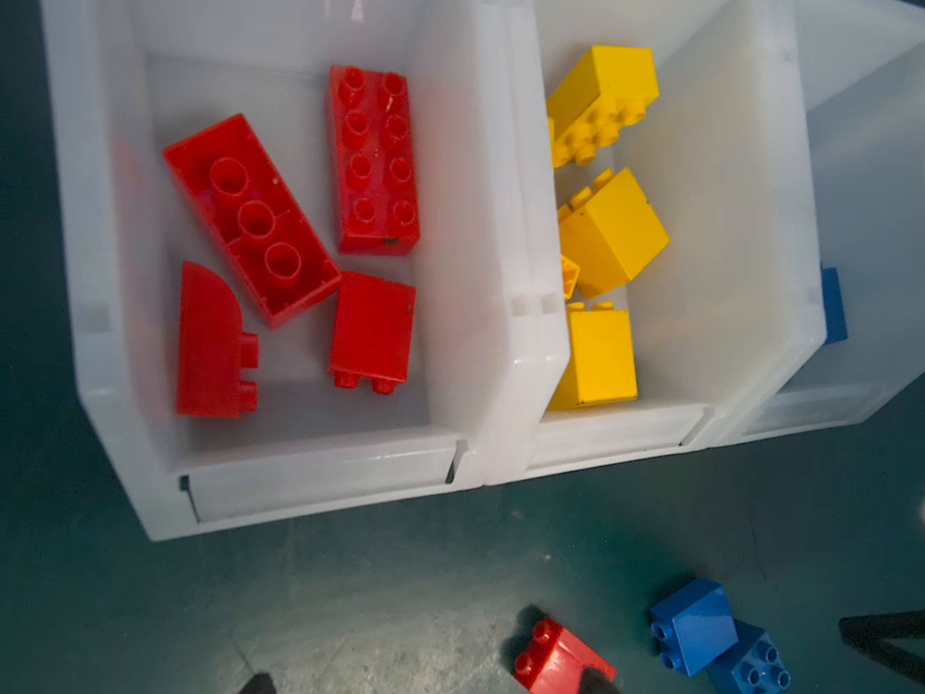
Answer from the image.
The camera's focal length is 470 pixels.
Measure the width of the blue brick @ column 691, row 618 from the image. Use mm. approx. 44mm
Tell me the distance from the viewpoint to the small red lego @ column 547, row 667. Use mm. approx. 215mm
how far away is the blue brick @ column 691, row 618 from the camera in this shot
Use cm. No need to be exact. approx. 24cm
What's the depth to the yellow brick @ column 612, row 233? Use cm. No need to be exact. approx. 21cm
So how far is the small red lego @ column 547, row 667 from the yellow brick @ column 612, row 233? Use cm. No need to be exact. approx. 19cm
